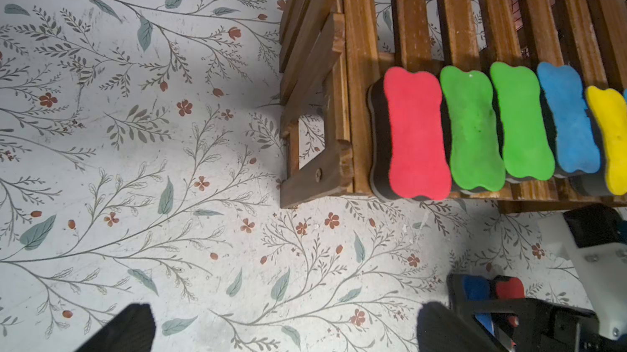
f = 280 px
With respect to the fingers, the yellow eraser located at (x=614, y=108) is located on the right.
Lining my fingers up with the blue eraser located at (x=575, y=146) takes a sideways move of 7.3 inches to the right.
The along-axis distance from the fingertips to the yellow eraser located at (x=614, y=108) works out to 4.6 inches.
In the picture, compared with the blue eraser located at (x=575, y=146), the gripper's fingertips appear lower.
